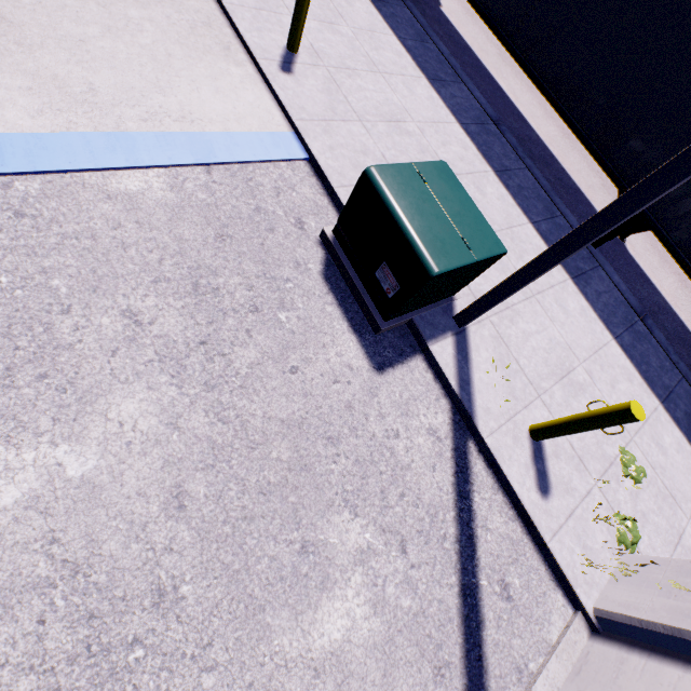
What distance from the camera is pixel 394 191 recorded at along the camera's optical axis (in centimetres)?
354

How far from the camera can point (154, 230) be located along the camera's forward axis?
3.60 m

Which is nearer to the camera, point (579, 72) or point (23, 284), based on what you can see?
point (23, 284)

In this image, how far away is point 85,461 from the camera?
263 cm

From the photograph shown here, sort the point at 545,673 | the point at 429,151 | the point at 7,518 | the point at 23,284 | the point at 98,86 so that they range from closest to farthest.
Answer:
the point at 7,518 → the point at 23,284 → the point at 545,673 → the point at 98,86 → the point at 429,151

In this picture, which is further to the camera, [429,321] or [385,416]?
[429,321]

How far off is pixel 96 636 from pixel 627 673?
4.37 m

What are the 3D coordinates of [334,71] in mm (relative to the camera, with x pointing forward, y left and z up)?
(5875, 193, 4654)

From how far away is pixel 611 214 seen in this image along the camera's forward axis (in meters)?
2.90

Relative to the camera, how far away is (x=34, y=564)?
231 centimetres

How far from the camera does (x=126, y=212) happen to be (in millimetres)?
3562

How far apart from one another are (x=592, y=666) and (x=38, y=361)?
5.68m

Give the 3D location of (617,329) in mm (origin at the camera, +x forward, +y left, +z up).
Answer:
(6086, -4783, 276)

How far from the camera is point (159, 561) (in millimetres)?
2559

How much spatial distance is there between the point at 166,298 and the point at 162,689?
3.00 meters

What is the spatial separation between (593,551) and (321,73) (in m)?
7.76

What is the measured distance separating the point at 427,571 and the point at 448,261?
2.99 metres

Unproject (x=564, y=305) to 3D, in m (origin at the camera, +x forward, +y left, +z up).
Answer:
(5.75, -3.64, 0.67)

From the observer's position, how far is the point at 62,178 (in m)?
3.44

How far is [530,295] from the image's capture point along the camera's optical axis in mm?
5492

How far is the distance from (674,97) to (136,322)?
8149mm

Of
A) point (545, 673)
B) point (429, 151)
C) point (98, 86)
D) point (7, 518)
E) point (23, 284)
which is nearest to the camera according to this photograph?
point (7, 518)

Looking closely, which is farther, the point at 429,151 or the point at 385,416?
the point at 429,151
